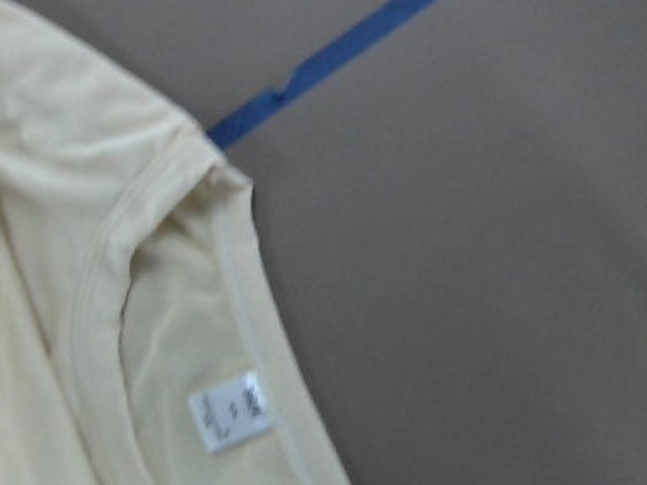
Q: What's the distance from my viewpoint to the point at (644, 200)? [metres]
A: 0.258 metres
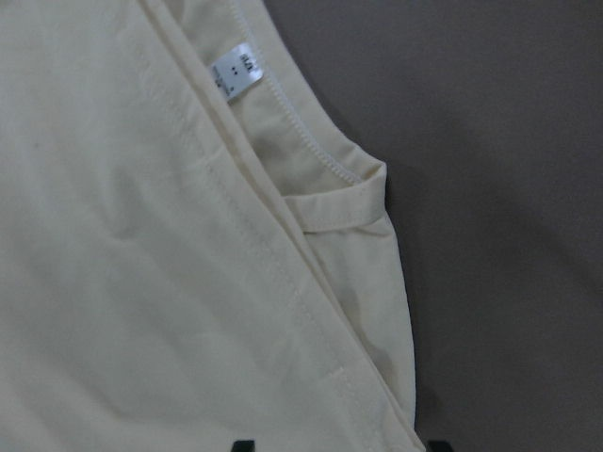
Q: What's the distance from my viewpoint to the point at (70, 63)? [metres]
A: 0.244 metres
